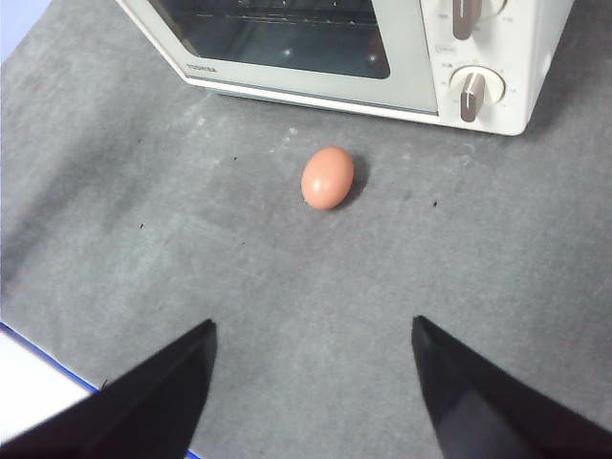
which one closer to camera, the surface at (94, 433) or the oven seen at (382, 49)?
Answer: surface at (94, 433)
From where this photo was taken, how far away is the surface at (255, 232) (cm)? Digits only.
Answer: 40.3
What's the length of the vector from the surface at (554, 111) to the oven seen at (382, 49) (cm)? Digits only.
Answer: 15.4
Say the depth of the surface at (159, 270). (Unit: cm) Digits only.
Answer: 42.4
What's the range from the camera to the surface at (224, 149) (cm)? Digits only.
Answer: 46.5
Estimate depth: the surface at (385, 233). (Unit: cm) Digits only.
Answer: 35.6
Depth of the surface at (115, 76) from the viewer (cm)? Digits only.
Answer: 59.8
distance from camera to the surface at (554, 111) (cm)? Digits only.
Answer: 35.0
